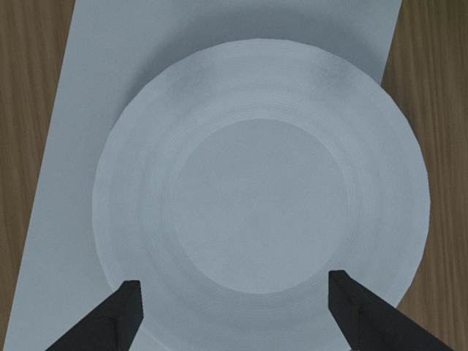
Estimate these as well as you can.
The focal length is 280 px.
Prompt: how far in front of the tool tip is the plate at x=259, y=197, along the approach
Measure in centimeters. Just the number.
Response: 9.0

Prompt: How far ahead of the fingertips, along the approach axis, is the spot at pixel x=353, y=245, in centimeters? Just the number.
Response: 8.5

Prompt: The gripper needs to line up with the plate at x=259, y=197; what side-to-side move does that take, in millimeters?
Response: 20 to the right

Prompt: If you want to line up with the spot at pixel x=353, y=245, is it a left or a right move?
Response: right

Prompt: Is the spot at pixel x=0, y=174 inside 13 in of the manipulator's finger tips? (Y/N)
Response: Y.

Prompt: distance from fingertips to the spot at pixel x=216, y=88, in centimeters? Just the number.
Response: 13.3

